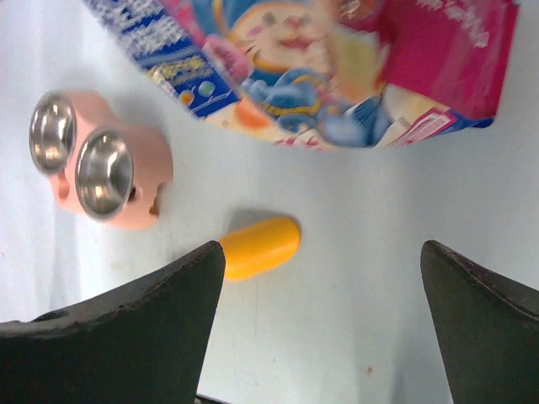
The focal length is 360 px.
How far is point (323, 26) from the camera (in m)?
0.18
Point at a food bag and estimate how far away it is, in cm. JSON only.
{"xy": [316, 77], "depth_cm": 23.2}
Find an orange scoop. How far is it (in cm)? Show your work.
Location: (261, 246)
Edge pixels: (251, 225), (269, 270)
Apparent span = sqrt((269 - 251)^2 + (270 - 225)^2) = 48 px
Actual span: about 5.8 cm
Distance = focal length * actual span / apparent span = 360 * 5.8 / 48 = 43.5 cm
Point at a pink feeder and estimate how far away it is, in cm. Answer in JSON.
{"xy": [144, 180], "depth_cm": 49.5}
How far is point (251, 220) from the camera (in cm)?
46.0
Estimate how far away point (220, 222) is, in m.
0.48
